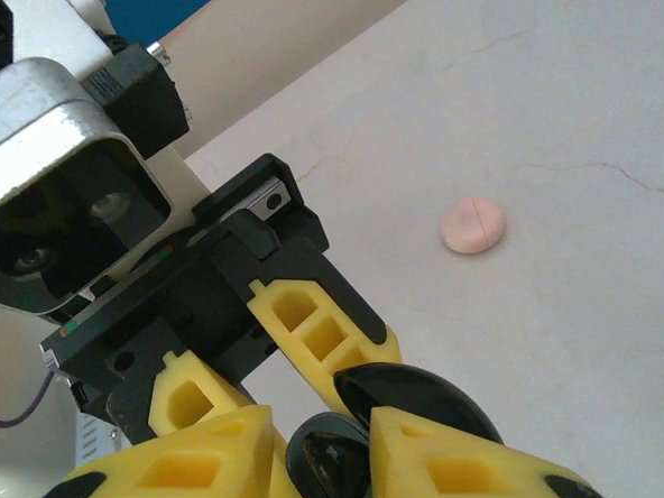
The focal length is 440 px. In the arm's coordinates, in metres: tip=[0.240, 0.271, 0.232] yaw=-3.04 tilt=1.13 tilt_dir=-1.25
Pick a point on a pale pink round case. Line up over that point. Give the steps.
Pale pink round case: pixel (473, 224)
Where the gripper would land: (333, 433)
Gap right in the image ≈ 0.039 m
Gap up in the image ≈ 0.201 m
Image right, in the arm's axes = (cos(yaw), sin(yaw)) = (cos(-3.04), sin(-3.04)) = (-0.995, -0.101)
Image up, in the arm's axes = (-sin(yaw), cos(yaw)) = (0.101, -0.995)
Move = gap right · image right + gap up · image up = 0.039 · (-0.995, -0.101) + 0.201 · (0.101, -0.995) = (-0.019, -0.204) m
Goal = tip + move = (0.240, 0.271) + (-0.019, -0.204) = (0.221, 0.067) m
Length of the move = √((-0.019)² + (-0.204)²) = 0.205 m
Lined up before the move (within 0.02 m)? 0.205 ≥ 0.02, so no
